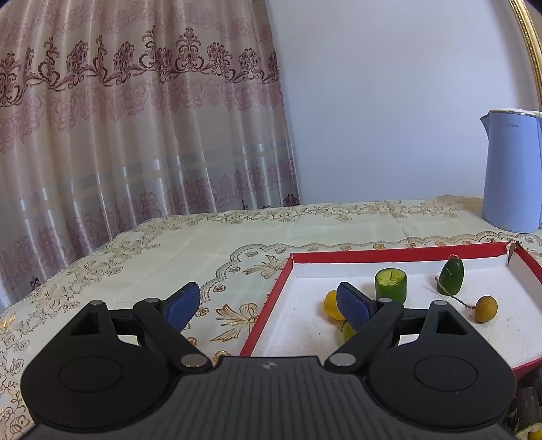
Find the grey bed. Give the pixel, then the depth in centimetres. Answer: No grey bed in view, so I can't say.
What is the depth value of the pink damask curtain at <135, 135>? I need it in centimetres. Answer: The estimated depth of the pink damask curtain at <135, 135> from the camera is 78.1 cm.
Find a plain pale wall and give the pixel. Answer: <389, 101>
